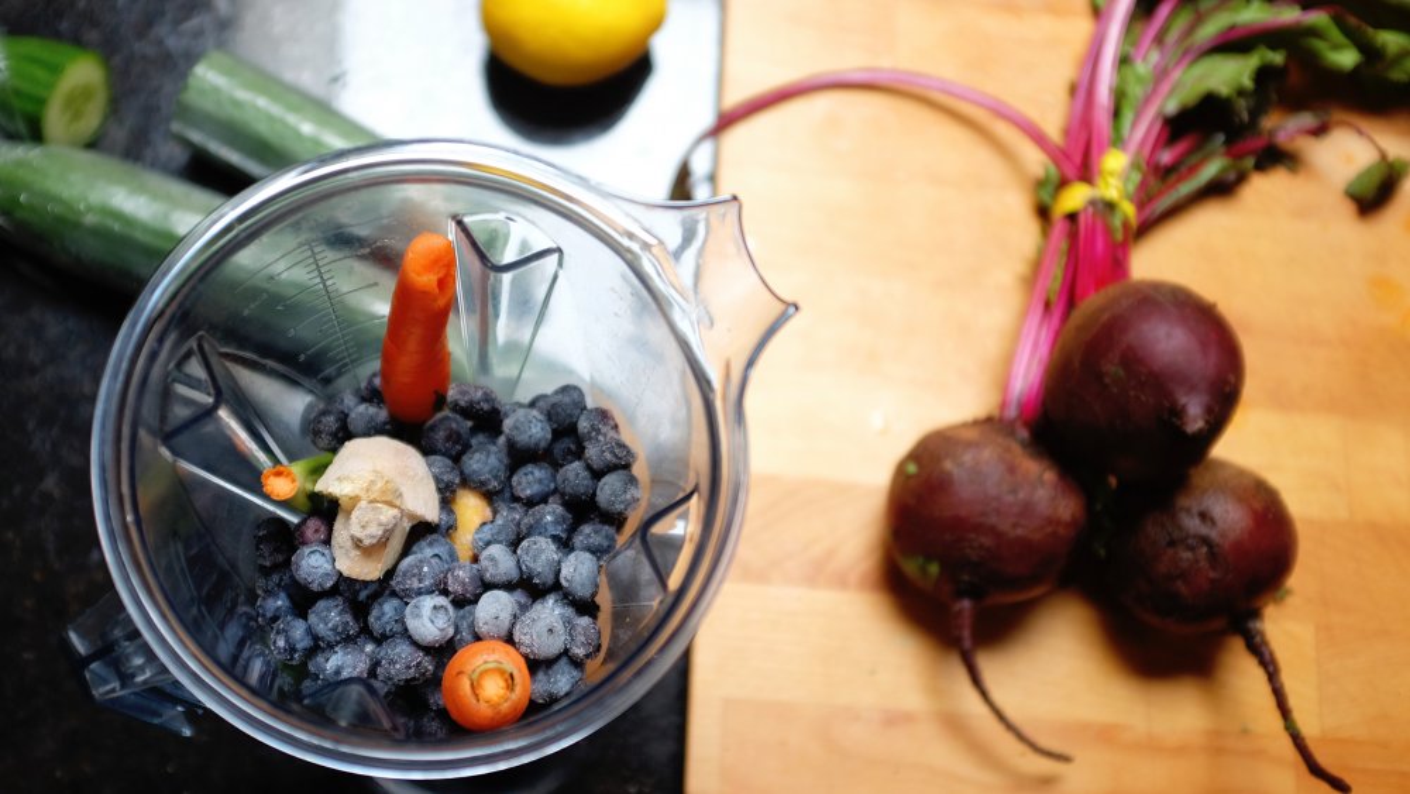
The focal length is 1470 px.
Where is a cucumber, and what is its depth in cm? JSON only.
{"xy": [257, 119], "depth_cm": 55.5}
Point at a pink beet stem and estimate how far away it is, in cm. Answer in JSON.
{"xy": [897, 82], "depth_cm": 57.8}
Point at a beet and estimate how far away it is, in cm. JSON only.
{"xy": [983, 526], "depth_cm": 52.6}
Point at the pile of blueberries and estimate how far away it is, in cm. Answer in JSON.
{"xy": [439, 588], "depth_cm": 44.7}
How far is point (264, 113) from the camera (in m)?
0.555
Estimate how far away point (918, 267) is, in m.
0.571
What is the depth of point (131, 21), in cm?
60.4
